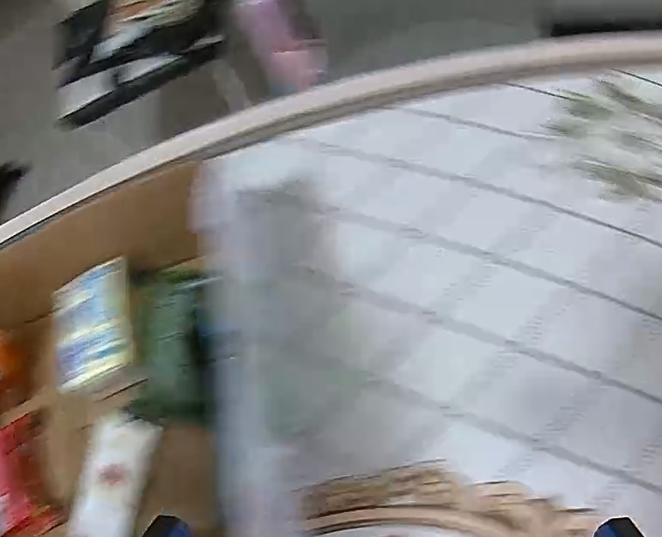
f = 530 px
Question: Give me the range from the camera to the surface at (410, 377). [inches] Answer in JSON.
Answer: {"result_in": 13.9}

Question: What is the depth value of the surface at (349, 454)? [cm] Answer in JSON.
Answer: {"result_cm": 34.2}

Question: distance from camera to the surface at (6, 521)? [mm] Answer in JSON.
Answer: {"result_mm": 360}

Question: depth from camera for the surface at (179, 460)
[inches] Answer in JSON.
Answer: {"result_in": 14.5}

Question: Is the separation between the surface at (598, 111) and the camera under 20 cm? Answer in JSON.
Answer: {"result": false}

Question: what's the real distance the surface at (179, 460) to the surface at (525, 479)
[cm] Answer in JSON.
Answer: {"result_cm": 25.0}

